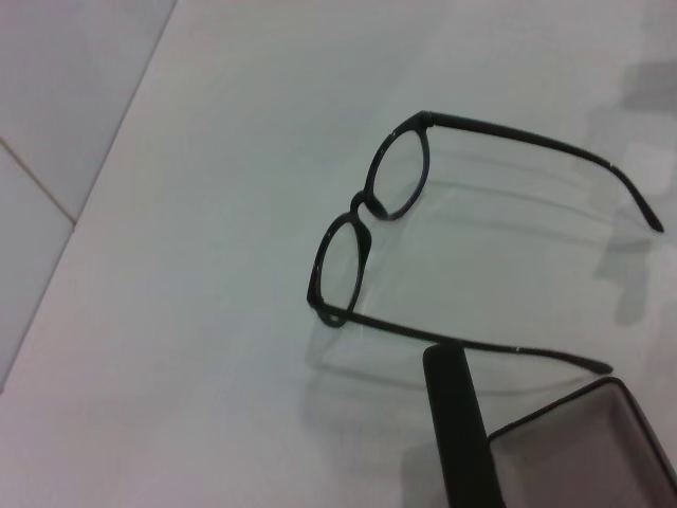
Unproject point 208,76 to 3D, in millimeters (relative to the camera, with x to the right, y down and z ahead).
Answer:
(-109, -161, 575)

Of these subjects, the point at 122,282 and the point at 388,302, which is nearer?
the point at 388,302

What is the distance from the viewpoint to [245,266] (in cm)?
41.4

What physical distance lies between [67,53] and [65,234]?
143 mm

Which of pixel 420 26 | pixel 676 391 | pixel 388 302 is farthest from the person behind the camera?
pixel 420 26

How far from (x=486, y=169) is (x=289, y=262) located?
136 millimetres

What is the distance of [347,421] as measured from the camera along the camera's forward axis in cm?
32.4

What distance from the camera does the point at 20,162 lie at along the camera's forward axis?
443mm

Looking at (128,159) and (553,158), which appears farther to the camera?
(128,159)

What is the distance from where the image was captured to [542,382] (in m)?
0.307

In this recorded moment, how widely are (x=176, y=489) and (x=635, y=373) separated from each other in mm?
229

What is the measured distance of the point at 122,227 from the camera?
47.5 centimetres

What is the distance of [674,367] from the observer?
0.293 m

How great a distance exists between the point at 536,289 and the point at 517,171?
8.9 centimetres

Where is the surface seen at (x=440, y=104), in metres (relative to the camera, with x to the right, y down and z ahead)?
(0.077, -0.109, 0.457)

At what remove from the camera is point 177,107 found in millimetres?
558

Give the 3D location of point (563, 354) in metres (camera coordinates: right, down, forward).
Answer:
(0.111, 0.046, 0.312)

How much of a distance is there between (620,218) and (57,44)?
414mm

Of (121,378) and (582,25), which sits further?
(582,25)

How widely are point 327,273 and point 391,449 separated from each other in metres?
0.119

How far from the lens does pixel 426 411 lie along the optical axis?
31.6 cm

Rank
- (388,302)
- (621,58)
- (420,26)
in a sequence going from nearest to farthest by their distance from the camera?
(388,302), (621,58), (420,26)

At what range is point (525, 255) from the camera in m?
0.355
